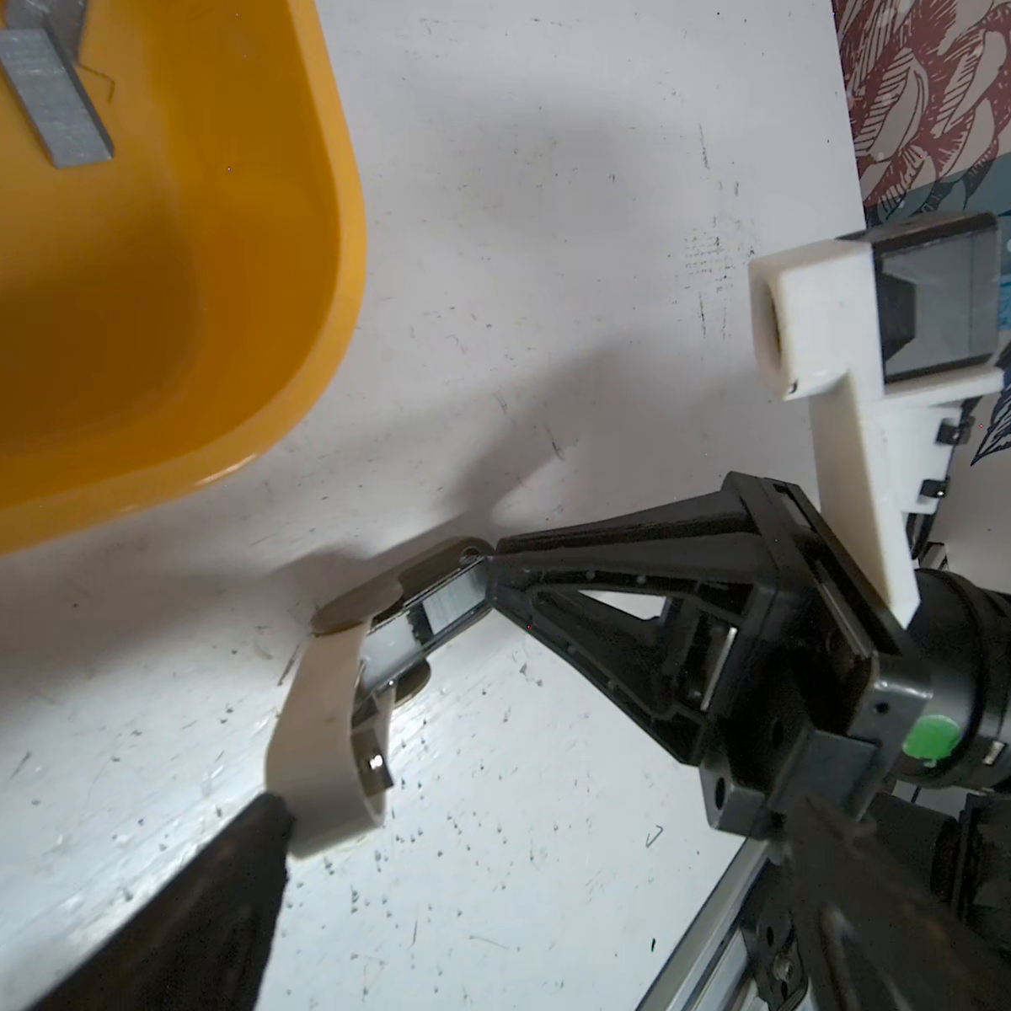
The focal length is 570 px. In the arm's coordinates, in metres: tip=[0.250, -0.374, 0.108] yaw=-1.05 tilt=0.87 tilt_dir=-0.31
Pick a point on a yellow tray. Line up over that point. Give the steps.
Yellow tray: pixel (24, 345)
Going straight down, the gripper lands at: (312, 702)
Error right in the image ≈ -0.067 m
Error up in the image ≈ 0.084 m
Image right, in the arm's axes = (cos(yaw), sin(yaw)) = (cos(-1.05), sin(-1.05)) = (0.498, -0.867)
Image up, in the arm's axes = (-sin(yaw), cos(yaw)) = (0.867, 0.498)
Move = error right · image right + error up · image up = -0.067 · (0.498, -0.867) + 0.084 · (0.867, 0.498) = (0.039, 0.100) m
Goal = tip + move = (0.250, -0.374) + (0.039, 0.100) = (0.289, -0.274) m
Distance to move = √(0.039² + 0.100²) = 0.107 m
Lined up to begin with (within 0.02 m)? 0.107 ≥ 0.02, so no
